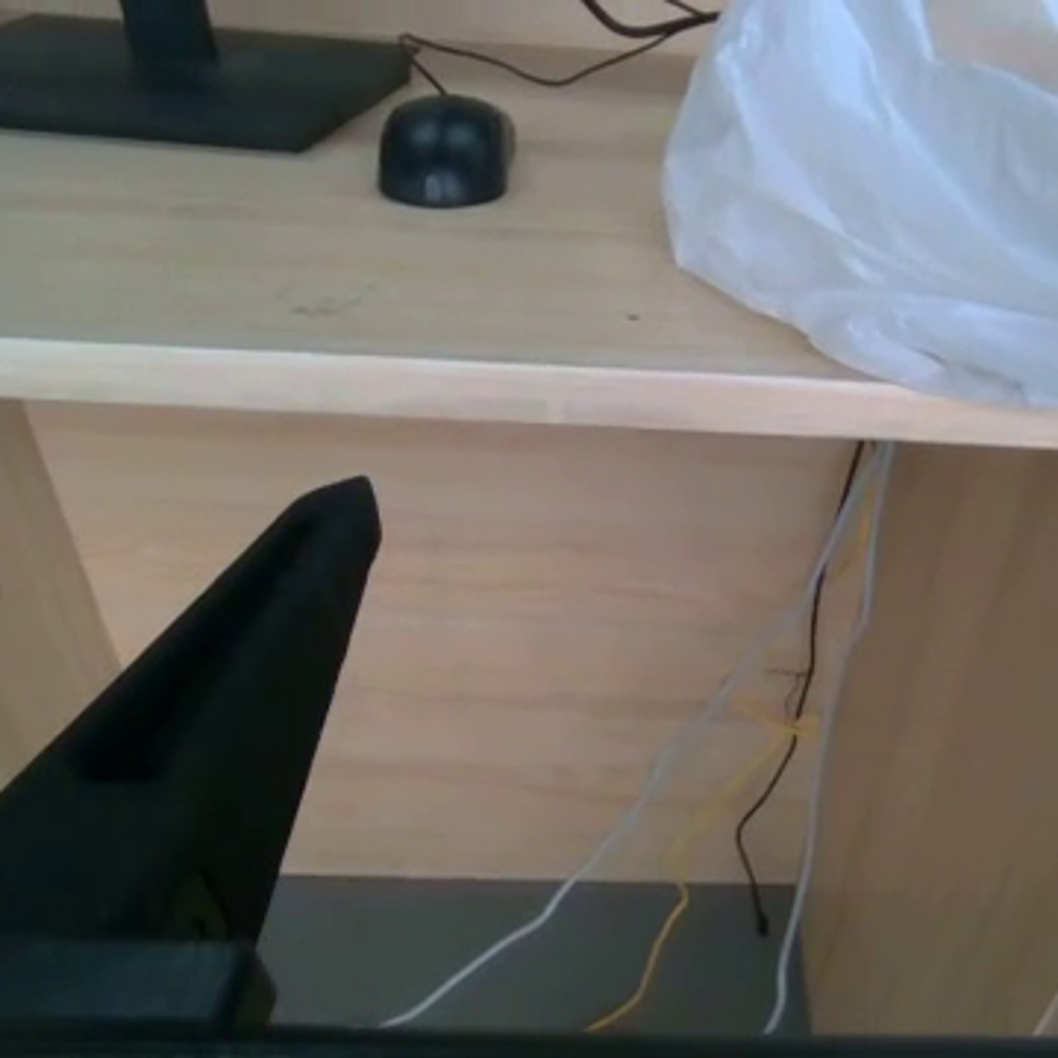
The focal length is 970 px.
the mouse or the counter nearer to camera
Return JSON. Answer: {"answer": "counter"}
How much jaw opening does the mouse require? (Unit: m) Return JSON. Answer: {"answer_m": 0.051}
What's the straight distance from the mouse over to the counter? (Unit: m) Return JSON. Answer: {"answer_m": 0.125}
